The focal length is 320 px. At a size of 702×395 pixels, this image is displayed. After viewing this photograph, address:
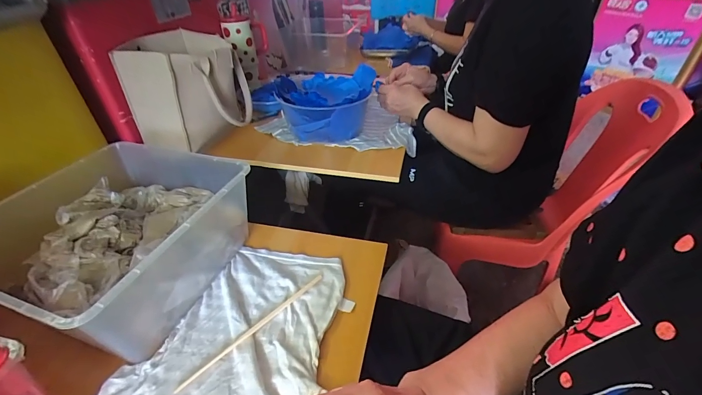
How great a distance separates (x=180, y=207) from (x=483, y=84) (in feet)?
1.996

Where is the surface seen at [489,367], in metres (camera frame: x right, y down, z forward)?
(0.139, 0.169, 0.323)

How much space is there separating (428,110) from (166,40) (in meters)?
0.618

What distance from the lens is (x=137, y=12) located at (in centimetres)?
70.4

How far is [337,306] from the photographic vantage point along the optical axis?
1.533 feet

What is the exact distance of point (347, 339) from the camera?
43.0 cm

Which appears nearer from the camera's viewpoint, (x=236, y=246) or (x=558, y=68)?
(x=236, y=246)

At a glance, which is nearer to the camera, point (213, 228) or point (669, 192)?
point (669, 192)

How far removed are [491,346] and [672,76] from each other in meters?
2.406

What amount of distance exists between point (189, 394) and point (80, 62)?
0.640 m

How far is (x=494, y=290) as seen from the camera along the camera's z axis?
1.098 m

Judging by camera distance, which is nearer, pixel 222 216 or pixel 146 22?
pixel 222 216

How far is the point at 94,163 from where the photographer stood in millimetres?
559

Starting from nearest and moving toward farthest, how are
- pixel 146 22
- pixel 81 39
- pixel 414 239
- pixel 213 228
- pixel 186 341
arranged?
1. pixel 186 341
2. pixel 213 228
3. pixel 81 39
4. pixel 146 22
5. pixel 414 239

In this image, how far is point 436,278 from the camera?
86.9 centimetres

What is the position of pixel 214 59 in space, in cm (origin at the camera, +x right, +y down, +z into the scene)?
(-27.7, -28.0, 65.7)

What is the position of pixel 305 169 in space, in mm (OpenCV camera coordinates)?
(-98, -60, 700)

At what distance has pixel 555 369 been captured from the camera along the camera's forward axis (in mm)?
232

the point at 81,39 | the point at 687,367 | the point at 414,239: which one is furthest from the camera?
the point at 414,239

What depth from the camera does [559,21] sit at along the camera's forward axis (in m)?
0.594

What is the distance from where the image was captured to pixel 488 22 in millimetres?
595

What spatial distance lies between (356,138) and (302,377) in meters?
0.525

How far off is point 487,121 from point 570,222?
0.320 meters
